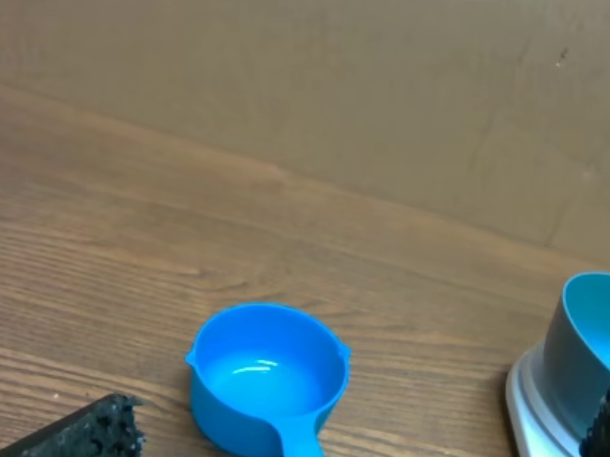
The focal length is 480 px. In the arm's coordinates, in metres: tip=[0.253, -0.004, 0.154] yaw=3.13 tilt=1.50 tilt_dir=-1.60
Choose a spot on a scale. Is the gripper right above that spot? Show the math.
Scale: pixel (546, 443)
Going straight down, the gripper lands: below the picture
Error right in the picture ≈ 0.168 m
Error up in the picture ≈ 0.144 m
Picture right, in the arm's axes = (cos(yaw), sin(yaw)) = (cos(3.13), sin(3.13)) = (-1.000, 0.012)
Picture up, in the arm's axes = (-sin(yaw), cos(yaw)) = (-0.012, -1.000)
Move = error right * picture right + error up * picture up = 0.168 * (-1.000, 0.012) + 0.144 * (-0.012, -1.000) = (-0.170, -0.142) m
New position = tip + move = (0.253, -0.004) + (-0.170, -0.142) = (0.083, -0.146) m
Distance to move = sqrt((-0.170)^2 + (-0.142)^2) = 0.222 m
Lined up (within 0.02 m)? 0.222 >= 0.02, so no
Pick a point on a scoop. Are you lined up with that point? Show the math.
Scoop: pixel (269, 357)
Going straight down, the gripper lands: below the picture
Error right in the picture ≈ -0.020 m
Error up in the picture ≈ 0.169 m
Picture right, in the arm's axes = (cos(yaw), sin(yaw)) = (cos(3.13), sin(3.13)) = (-1.000, 0.012)
Picture up, in the arm's axes = (-sin(yaw), cos(yaw)) = (-0.012, -1.000)
Move = error right * picture right + error up * picture up = -0.020 * (-1.000, 0.012) + 0.169 * (-0.012, -1.000) = (0.018, -0.169) m
New position = tip + move = (0.253, -0.004) + (0.018, -0.169) = (0.271, -0.173) m
Distance to move = sqrt(0.018^2 + (-0.169)^2) = 0.170 m
Lined up (within 0.02 m)? 0.170 >= 0.02, so no
